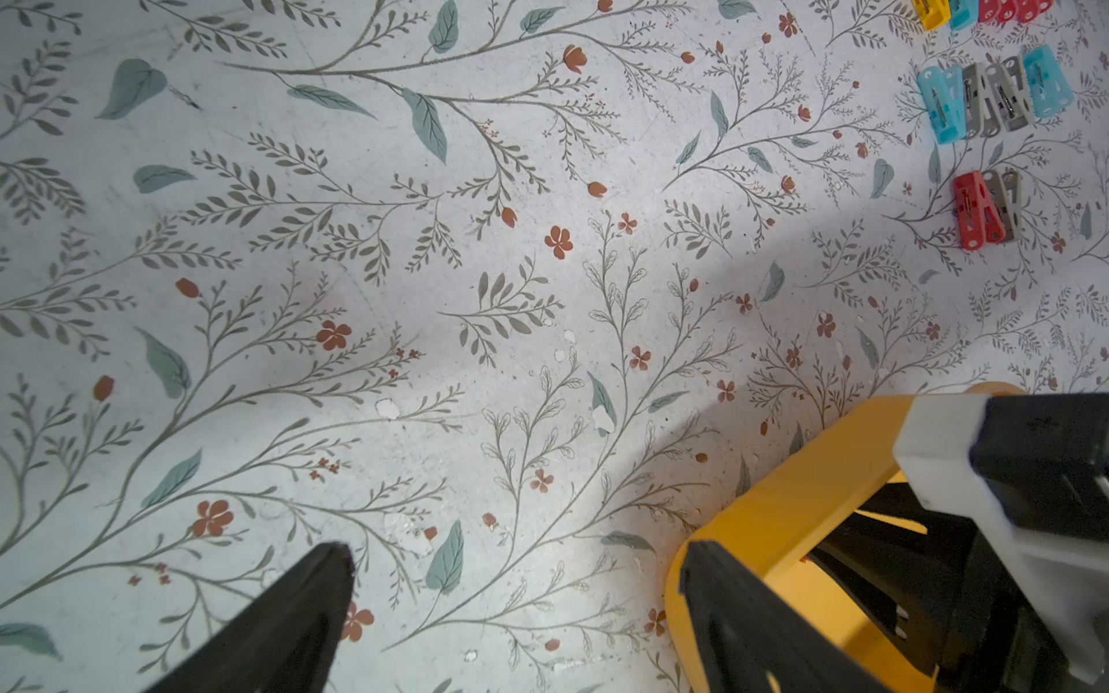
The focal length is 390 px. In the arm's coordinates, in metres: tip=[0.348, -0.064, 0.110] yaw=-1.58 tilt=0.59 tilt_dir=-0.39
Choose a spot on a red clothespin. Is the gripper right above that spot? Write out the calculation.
Red clothespin: at (979, 220)
Spot straight below the gripper: (484, 459)
Error right in the picture ≈ 0.390 m
Error up in the picture ≈ 0.156 m
Picture right, in the arm's axes = (cos(yaw), sin(yaw)) = (cos(-1.58), sin(-1.58)) = (-0.009, -1.000)
Picture up, in the arm's axes = (-sin(yaw), cos(yaw)) = (1.000, -0.009)
Move = error right × picture right + error up × picture up = 0.390 × (-0.009, -1.000) + 0.156 × (1.000, -0.009) = (0.152, -0.391) m
Goal = tip + move = (0.348, -0.064) + (0.152, -0.391) = (0.500, -0.455) m
Distance to move = √(0.152² + (-0.391)²) = 0.420 m
Lined up (within 0.02 m)? 0.420 ≥ 0.02, so no
